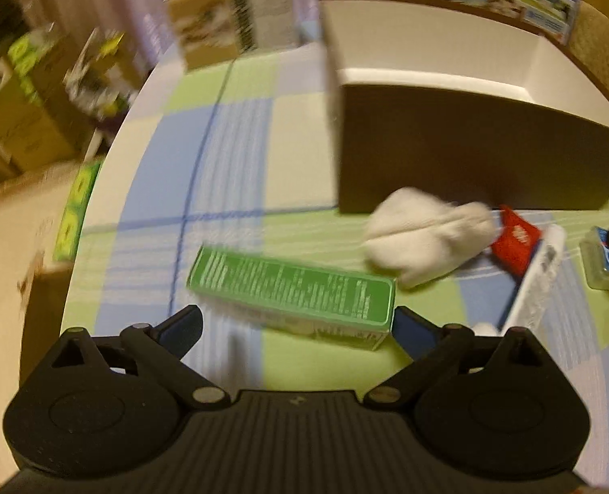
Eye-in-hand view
> The spot at pixel column 284, row 55 is how far from the camera (cm)? Just the number.
39
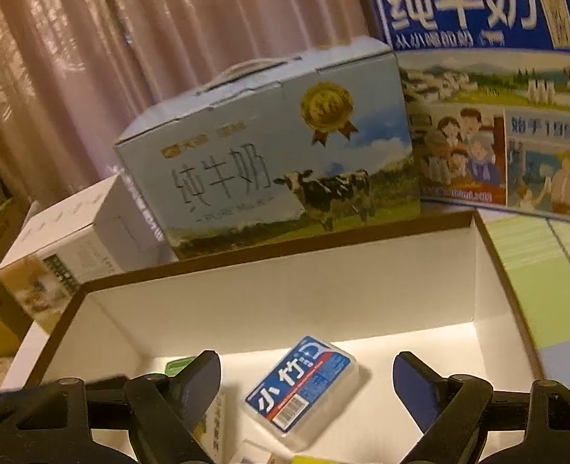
> The spot at pixel column 322, row 408 is how far from the camera (cm)? Just the number.
26
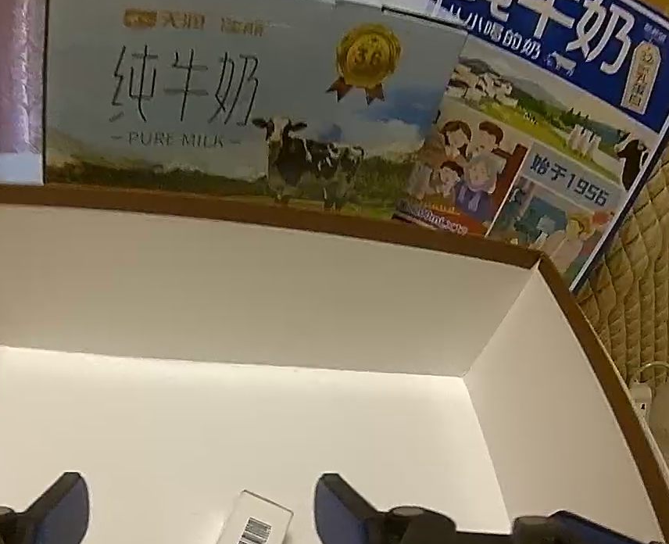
> The spot at pixel column 534, row 303 is how far from the camera (cm)? Just the number.
34
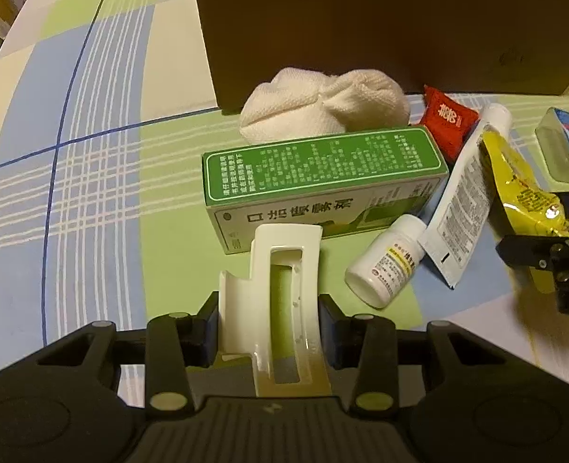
> The spot at pixel column 368, row 443 is how far from the camera (cm)? Just the number.
5
